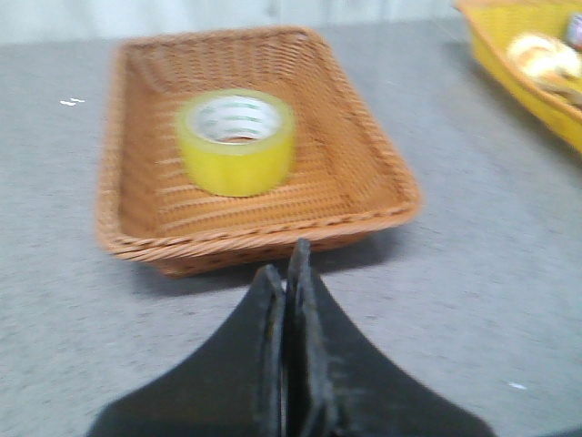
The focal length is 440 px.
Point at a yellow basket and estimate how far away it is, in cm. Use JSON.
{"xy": [496, 20], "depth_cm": 64.1}
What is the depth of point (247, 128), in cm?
46.1
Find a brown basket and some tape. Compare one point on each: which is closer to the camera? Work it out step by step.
Brown basket: at (350, 187), depth: about 41.5 cm
Tape: at (237, 131), depth: about 46.4 cm
Compare the depths: 41.5 < 46.4
Answer: brown basket
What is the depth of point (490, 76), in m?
0.622
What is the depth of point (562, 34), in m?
0.679
